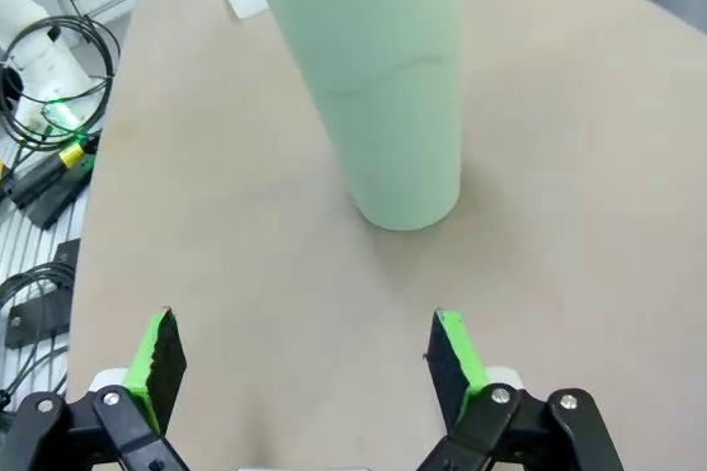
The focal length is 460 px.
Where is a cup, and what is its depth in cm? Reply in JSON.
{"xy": [385, 70], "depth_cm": 17.8}
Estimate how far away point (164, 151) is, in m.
0.403
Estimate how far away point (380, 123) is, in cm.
20.0
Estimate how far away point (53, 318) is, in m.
0.483
